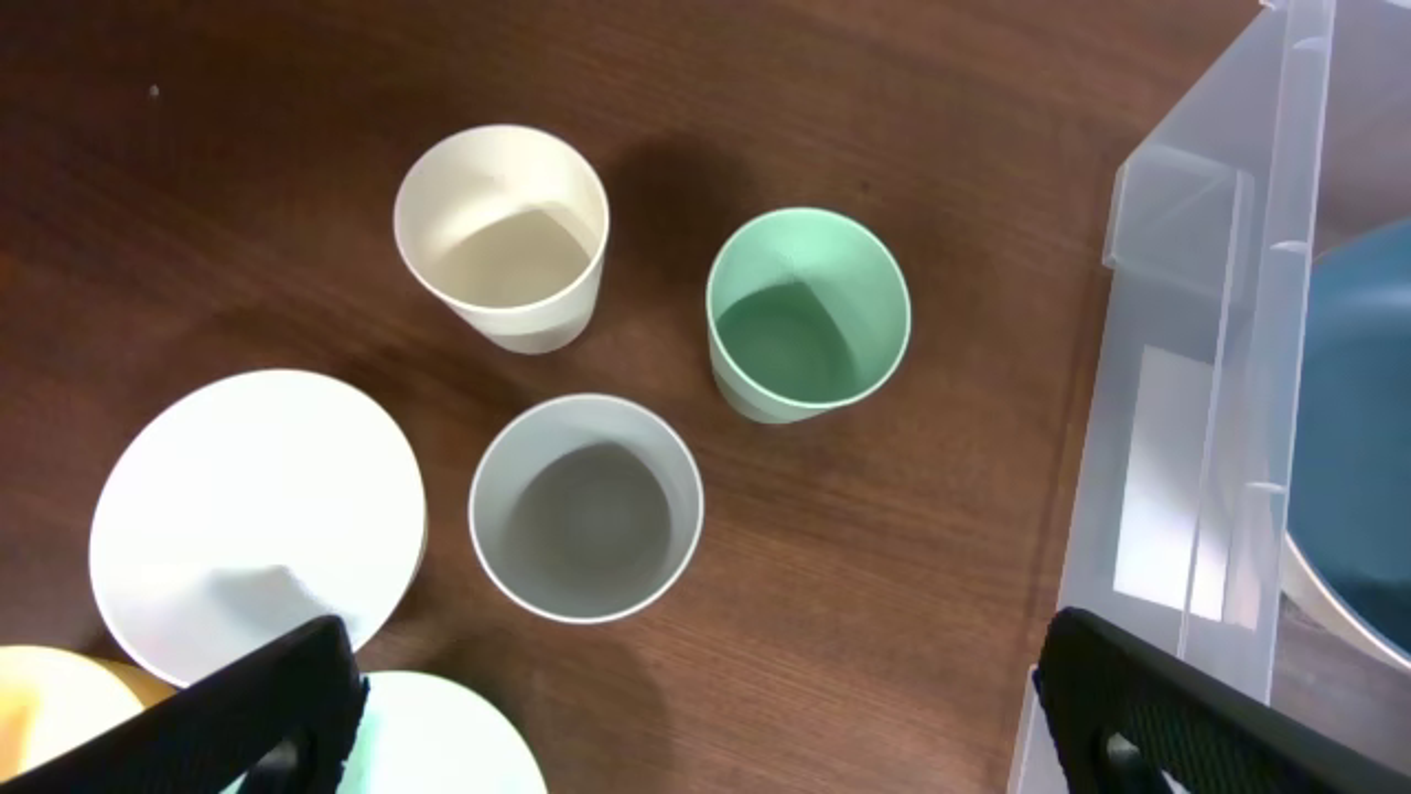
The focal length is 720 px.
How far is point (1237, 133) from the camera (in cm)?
26.9
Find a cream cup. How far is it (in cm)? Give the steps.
Pixel: (505, 234)
Edges: (444, 302), (584, 161)
Size in pixels = sqrt((584 - 444)^2 + (302 - 161)^2) = 199 px
True size: about 8.3 cm
Distance from the camera = focal length * true size / size in pixels = 720 * 8.3 / 199 = 30.0 cm
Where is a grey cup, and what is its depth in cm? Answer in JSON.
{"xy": [587, 508], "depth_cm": 32.1}
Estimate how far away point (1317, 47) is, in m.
0.238
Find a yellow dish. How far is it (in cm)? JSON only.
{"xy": [40, 717], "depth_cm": 27.8}
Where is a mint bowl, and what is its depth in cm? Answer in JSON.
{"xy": [431, 746], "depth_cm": 29.4}
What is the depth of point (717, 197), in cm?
37.1
